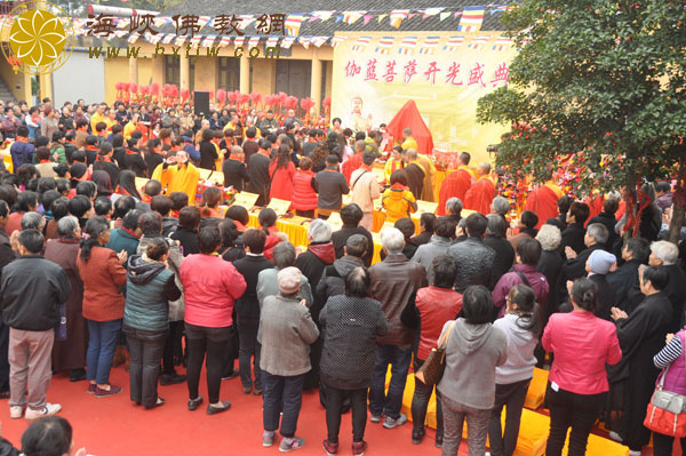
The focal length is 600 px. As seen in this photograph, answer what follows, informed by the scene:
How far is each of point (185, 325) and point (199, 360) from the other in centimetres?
32

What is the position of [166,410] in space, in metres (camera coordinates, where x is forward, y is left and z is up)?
(4.82, 1.42, -1.48)

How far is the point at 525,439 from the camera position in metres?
4.38

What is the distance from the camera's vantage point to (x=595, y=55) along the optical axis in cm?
482

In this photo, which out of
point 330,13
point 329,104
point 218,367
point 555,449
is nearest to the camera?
point 555,449

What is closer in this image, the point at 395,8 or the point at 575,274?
the point at 575,274

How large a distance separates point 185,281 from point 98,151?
518 cm

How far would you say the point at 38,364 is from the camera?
4438 mm

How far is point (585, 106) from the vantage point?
4.94m

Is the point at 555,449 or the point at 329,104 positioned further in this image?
the point at 329,104

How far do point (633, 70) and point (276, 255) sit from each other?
3156 mm

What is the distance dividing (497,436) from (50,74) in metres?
26.8

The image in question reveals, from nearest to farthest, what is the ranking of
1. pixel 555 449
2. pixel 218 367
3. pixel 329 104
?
pixel 555 449 < pixel 218 367 < pixel 329 104

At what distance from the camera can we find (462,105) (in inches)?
591

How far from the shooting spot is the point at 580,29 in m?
4.77

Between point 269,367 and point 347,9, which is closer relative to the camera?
point 269,367

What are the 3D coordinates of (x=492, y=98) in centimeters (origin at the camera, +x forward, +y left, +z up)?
(578, -144, 125)

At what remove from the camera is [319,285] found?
450 cm

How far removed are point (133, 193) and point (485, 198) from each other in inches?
186

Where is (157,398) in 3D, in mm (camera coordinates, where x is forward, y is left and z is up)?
(4836, 1504, -1379)

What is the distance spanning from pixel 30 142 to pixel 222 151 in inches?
137

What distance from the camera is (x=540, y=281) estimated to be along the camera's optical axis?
473cm

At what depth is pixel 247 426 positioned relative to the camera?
4.66 m
